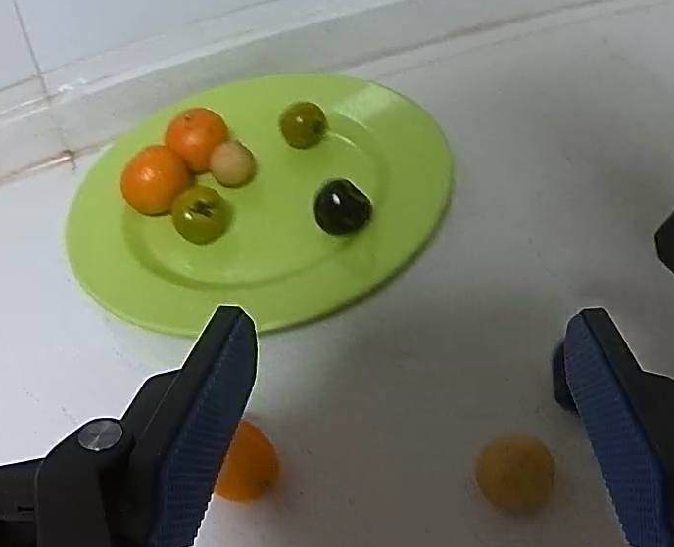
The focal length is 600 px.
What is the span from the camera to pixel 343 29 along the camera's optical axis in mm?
419

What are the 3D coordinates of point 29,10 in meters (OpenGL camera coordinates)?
(-0.214, 0.165, -0.340)

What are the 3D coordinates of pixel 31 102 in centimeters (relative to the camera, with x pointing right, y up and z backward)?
(-22.3, 11.2, -38.2)

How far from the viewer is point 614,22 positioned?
0.445m

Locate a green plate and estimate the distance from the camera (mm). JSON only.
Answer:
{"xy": [399, 205], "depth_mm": 302}

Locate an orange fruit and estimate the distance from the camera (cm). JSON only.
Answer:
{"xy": [250, 463], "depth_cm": 20.7}

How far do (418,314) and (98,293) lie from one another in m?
0.154

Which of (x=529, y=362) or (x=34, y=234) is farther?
(x=34, y=234)

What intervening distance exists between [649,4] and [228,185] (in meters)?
0.419

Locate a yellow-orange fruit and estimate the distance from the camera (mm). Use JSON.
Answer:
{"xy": [515, 471], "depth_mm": 189}

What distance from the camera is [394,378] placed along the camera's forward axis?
0.249 metres

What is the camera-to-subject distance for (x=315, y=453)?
231 mm

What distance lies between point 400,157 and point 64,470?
0.281 metres

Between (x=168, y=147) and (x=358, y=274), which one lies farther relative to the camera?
(x=168, y=147)

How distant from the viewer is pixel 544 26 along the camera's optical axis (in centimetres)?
44.9

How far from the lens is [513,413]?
0.228 meters

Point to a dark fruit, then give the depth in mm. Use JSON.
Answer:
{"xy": [343, 205], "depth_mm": 290}

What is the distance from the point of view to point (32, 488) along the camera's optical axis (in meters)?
0.076

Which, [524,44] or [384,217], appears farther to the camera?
[524,44]

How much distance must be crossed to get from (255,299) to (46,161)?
0.238 metres

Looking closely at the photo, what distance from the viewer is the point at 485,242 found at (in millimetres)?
294
